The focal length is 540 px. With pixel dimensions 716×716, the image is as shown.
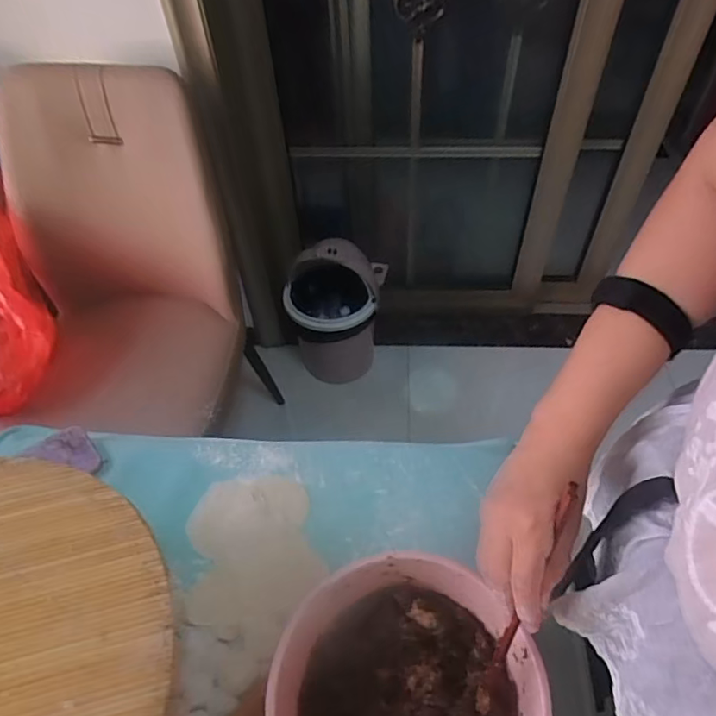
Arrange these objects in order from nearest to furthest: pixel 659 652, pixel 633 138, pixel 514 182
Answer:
pixel 659 652 → pixel 633 138 → pixel 514 182

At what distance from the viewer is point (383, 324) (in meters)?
1.834

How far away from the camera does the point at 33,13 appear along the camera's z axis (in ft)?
4.344

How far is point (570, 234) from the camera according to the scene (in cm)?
172.3

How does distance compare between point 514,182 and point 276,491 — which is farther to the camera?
point 514,182

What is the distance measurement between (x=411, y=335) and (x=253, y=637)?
1427 millimetres

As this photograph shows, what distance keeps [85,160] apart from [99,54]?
1.594ft

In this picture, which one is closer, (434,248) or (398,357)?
(434,248)

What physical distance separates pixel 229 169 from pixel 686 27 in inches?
46.23

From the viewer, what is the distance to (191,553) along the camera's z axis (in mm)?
583

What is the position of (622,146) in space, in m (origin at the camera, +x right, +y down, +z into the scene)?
(0.711, -0.563, 1.457)

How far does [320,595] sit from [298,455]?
8.48 inches

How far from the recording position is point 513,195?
1.748 metres

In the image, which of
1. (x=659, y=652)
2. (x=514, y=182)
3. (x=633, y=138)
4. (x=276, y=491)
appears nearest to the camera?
(x=659, y=652)

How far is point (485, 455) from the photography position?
642 mm

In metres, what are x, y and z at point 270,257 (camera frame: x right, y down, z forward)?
(-0.297, -0.338, 1.902)

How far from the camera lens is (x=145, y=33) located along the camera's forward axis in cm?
143.3

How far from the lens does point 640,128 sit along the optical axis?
1.404m

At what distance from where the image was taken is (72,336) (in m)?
1.228

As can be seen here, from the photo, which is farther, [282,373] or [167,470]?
[282,373]

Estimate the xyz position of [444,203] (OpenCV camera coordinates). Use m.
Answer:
(0.275, -0.480, 1.720)

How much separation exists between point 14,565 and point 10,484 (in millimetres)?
83

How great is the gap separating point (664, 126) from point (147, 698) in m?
1.635
